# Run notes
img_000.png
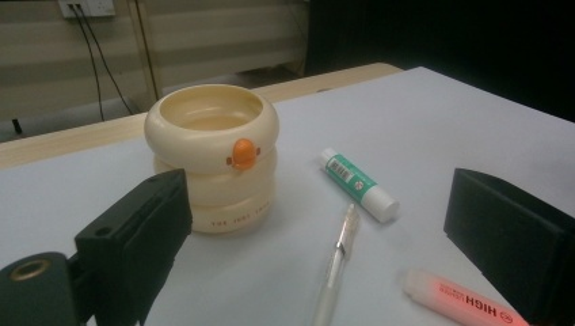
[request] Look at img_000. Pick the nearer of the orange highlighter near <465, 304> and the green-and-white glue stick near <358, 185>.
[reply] The orange highlighter.
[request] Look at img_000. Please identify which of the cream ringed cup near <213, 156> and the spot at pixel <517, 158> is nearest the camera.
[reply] The cream ringed cup near <213, 156>.
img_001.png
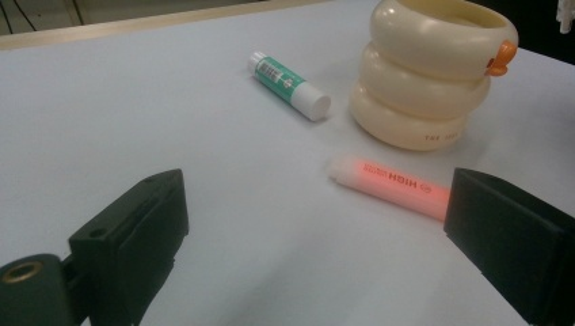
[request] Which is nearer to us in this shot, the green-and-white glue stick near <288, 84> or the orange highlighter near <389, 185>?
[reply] The orange highlighter.
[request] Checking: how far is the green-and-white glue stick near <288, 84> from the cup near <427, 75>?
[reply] 11.4 cm.
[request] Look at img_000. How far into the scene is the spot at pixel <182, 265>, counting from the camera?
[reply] 22.7 cm.
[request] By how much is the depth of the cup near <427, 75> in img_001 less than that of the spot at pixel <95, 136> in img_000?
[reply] 19.2 cm.
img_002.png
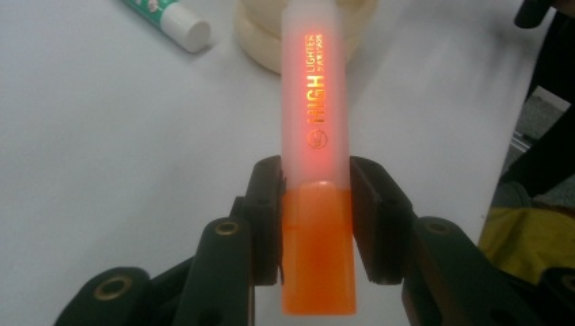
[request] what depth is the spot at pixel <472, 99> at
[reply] 26.0 cm.
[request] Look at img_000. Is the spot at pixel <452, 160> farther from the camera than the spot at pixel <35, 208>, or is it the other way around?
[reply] The spot at pixel <452, 160>.
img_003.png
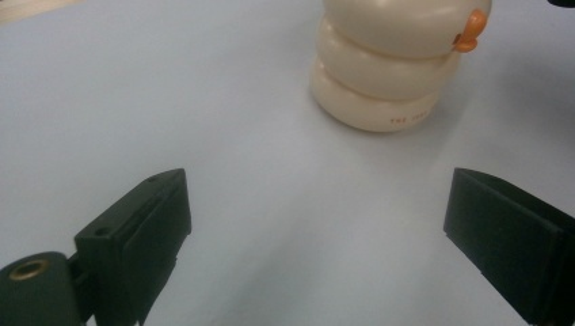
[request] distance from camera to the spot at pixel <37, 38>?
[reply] 26.8 cm.
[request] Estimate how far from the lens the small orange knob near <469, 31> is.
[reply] 15.8 cm.
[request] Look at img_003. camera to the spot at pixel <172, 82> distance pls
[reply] 24.6 cm.
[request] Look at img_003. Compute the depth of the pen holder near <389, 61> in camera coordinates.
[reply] 17.6 cm.
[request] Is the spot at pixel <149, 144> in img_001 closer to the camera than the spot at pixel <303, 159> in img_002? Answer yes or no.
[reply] No.
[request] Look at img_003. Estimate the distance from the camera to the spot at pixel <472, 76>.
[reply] 28.3 cm.
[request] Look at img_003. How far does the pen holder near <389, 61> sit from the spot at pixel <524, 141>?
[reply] 14.7 cm.
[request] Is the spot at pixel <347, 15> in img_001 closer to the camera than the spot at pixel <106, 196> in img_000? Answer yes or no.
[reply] No.
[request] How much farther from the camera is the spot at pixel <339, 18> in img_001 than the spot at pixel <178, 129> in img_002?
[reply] 28.2 cm.
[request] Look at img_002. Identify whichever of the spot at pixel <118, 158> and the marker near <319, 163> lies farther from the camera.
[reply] The spot at pixel <118, 158>.
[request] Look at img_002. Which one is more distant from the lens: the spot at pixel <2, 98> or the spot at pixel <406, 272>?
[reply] The spot at pixel <2, 98>.
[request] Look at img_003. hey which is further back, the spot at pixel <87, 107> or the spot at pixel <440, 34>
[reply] The spot at pixel <87, 107>.
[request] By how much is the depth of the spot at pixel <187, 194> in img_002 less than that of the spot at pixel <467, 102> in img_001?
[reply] 3.5 cm.
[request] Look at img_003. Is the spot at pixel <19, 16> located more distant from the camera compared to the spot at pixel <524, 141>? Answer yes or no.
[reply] Yes.
